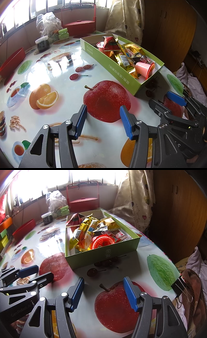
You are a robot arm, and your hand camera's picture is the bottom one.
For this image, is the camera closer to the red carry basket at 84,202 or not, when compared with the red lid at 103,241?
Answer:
no
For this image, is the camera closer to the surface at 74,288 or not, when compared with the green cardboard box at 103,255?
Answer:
yes
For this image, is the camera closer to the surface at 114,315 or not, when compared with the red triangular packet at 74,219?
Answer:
yes
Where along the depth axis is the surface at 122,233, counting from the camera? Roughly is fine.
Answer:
7 inches
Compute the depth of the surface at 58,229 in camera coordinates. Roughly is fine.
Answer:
11 inches
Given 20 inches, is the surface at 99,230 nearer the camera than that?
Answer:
yes
